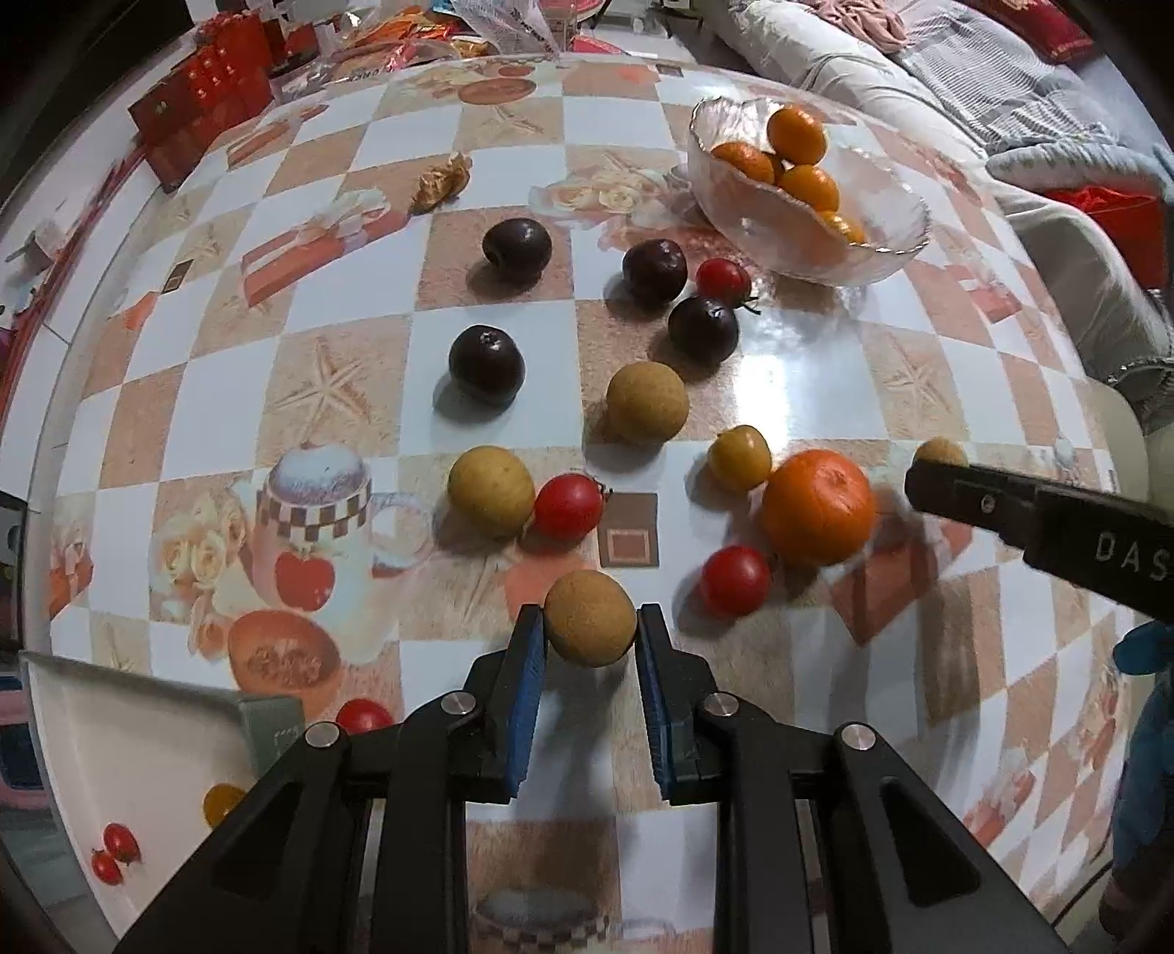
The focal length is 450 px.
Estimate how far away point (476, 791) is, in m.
0.063
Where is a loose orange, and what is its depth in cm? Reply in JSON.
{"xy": [818, 507], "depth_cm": 12.2}
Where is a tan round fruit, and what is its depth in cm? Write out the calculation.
Location: (589, 618)
Opposite edges: (589, 569), (589, 668)
Span in the image = 668 − 569 = 99 px
True span ≈ 2.5 cm
Depth = focal length × true span ÷ span in the image = 450 × 2.5 ÷ 99 = 11.4 cm
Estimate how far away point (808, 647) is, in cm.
14.1
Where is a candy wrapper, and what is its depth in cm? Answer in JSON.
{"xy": [440, 184], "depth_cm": 17.2}
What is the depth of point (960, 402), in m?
0.175
